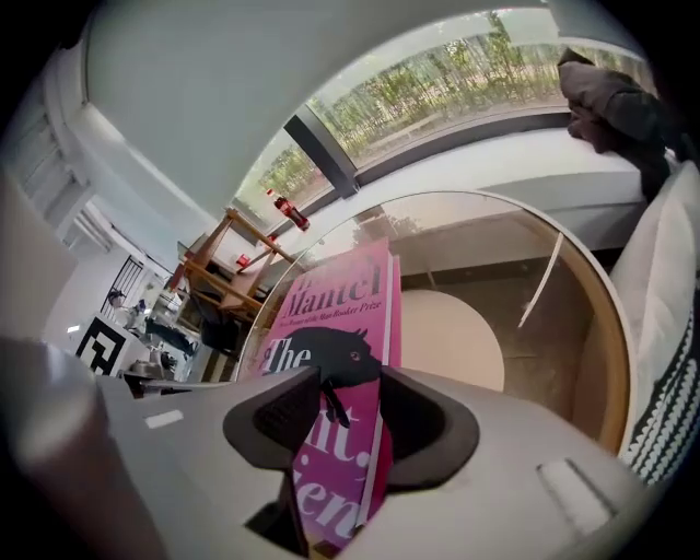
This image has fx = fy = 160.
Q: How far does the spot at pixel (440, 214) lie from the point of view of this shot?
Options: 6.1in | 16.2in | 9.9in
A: 9.9in
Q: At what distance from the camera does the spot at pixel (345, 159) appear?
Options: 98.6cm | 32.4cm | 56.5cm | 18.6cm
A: 56.5cm
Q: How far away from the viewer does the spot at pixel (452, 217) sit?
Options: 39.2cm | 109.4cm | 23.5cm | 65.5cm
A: 23.5cm
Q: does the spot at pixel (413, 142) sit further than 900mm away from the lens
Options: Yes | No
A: No
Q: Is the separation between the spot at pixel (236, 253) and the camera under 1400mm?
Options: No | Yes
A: Yes
